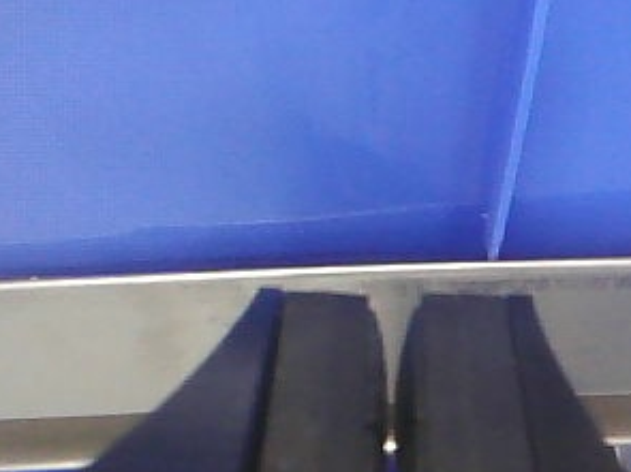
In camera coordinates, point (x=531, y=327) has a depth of 11.1 centimetres.
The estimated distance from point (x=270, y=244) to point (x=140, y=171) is 4.0 centimetres.
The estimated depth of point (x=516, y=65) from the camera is 22.8 centimetres.
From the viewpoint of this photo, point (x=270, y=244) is 26.9 centimetres away.
